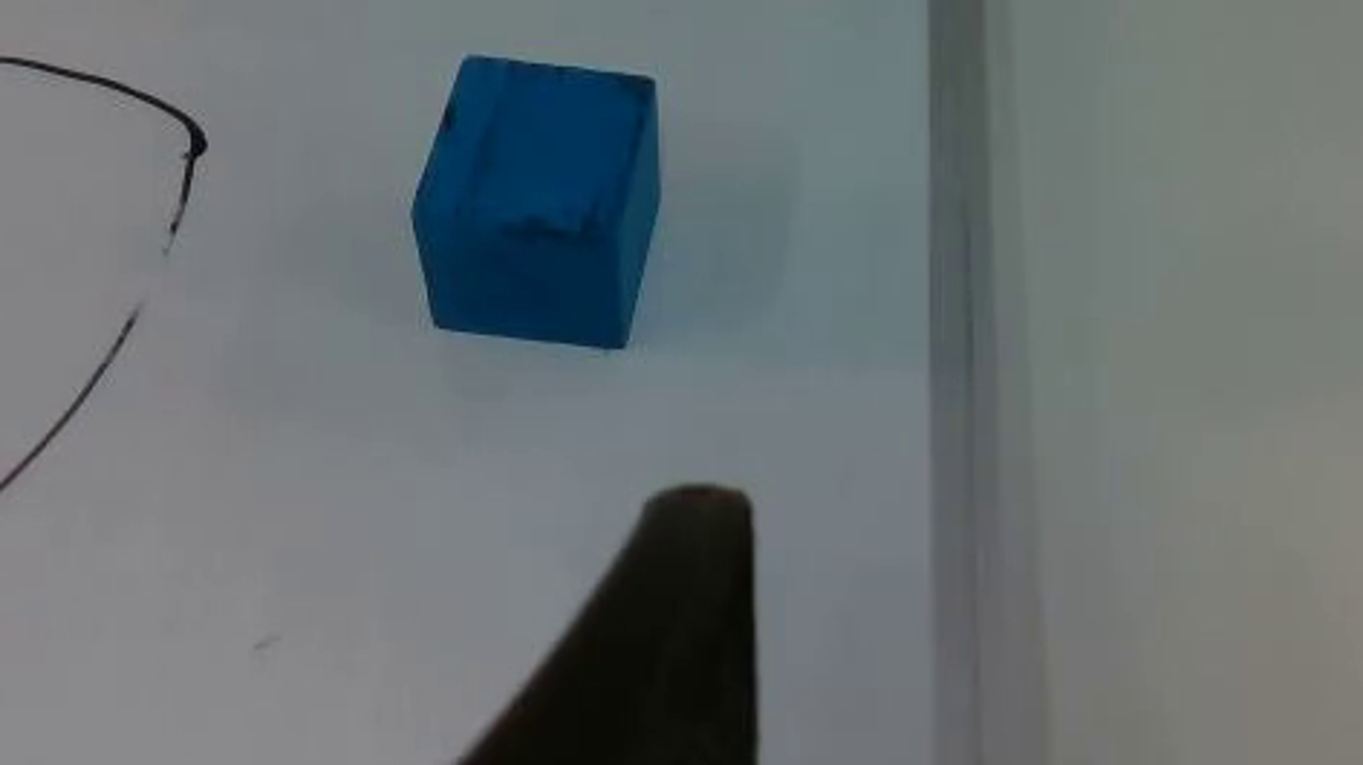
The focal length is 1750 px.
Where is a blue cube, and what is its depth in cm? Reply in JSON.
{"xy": [538, 206], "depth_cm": 41.0}
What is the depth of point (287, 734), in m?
0.38
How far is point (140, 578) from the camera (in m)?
0.40
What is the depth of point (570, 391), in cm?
43.9
